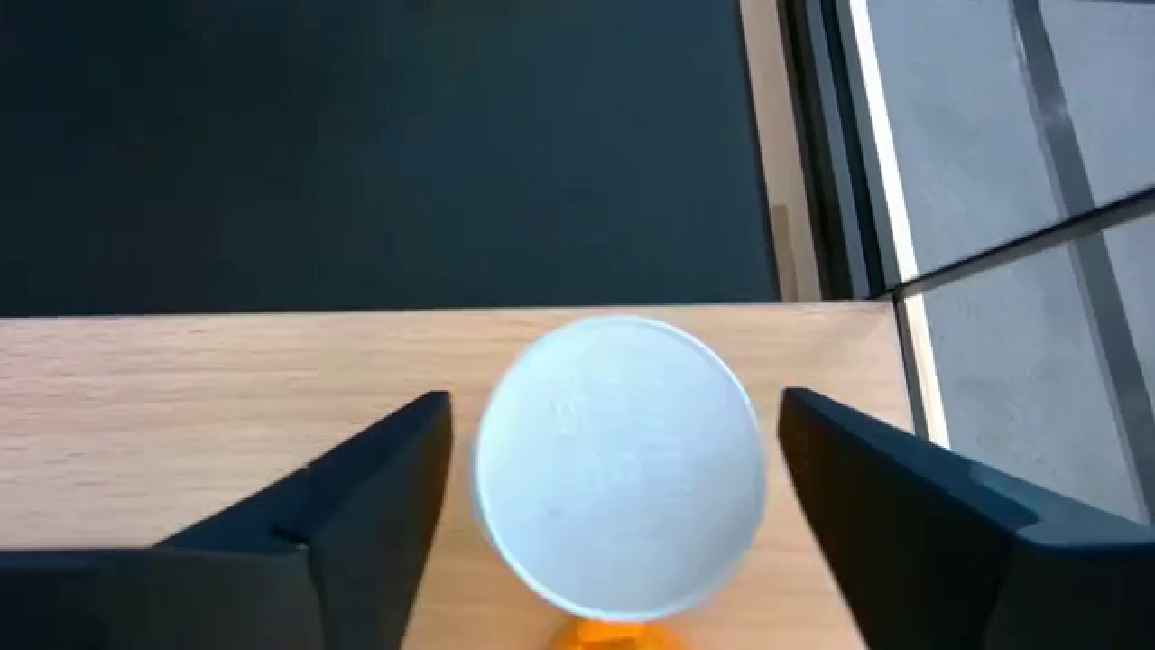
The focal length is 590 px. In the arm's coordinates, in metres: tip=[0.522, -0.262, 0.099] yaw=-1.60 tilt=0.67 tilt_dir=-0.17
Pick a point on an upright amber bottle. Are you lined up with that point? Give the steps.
Upright amber bottle: at (619, 473)
Where the gripper would land if it went straight down: (630, 421)
Error right in the picture ≈ -0.005 m
Error up in the picture ≈ -0.010 m
Picture right, in the arm's axes = (cos(yaw), sin(yaw)) = (cos(-1.60), sin(-1.60)) = (-0.029, -1.000)
Picture up, in the arm's axes = (-sin(yaw), cos(yaw)) = (1.000, -0.029)
Move = error right * picture right + error up * picture up = -0.005 * (-0.029, -1.000) + (-0.010) * (1.000, -0.029) = (-0.010, 0.005) m
New position = tip + move = (0.522, -0.262) + (-0.010, 0.005) = (0.512, -0.257) m
Length of the move = sqrt((-0.010)^2 + 0.005^2) = 0.011 m
Lined up (within 0.02 m)? 0.011 < 0.02, so yes
